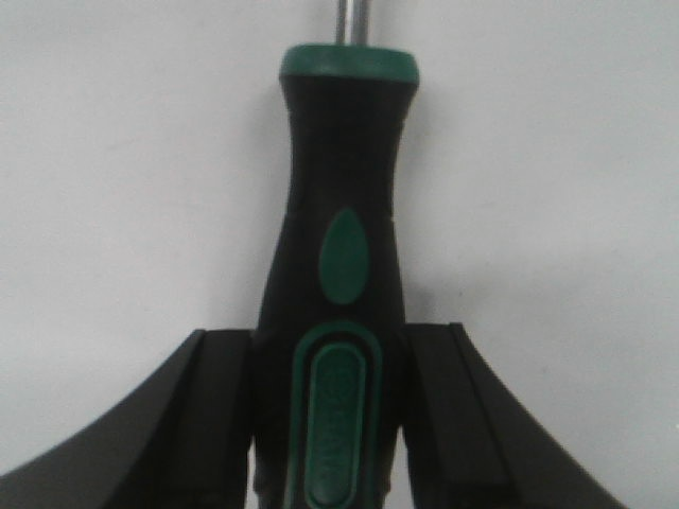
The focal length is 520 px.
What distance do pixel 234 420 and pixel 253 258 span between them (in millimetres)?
46

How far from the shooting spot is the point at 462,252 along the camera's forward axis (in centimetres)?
12.4

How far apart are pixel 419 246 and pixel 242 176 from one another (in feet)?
0.14

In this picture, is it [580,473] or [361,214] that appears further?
[361,214]

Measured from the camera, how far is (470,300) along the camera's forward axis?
0.13m

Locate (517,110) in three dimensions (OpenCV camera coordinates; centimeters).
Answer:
(4.2, -2.7, 11.7)

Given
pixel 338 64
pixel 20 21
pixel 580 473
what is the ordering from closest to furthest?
pixel 580 473 → pixel 338 64 → pixel 20 21

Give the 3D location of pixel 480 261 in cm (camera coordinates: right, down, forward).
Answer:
(3.6, 0.7, 12.5)

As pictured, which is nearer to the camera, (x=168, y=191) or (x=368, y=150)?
(x=368, y=150)

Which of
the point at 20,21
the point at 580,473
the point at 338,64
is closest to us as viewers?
the point at 580,473

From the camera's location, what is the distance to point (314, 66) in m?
0.09

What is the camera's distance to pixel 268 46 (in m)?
0.11

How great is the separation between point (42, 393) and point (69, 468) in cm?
8.0

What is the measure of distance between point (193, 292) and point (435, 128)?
0.07 metres

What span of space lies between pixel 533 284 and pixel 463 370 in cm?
4.5

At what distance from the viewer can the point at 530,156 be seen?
12.0cm

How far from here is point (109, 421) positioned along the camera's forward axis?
2.92 inches

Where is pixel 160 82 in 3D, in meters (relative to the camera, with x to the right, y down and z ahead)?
(-0.036, -0.033, 0.115)

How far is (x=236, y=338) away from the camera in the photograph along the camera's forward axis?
0.332ft

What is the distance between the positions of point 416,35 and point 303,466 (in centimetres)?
9.0

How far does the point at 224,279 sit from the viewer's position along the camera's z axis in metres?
0.12

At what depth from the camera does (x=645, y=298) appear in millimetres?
128

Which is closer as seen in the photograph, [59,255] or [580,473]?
[580,473]
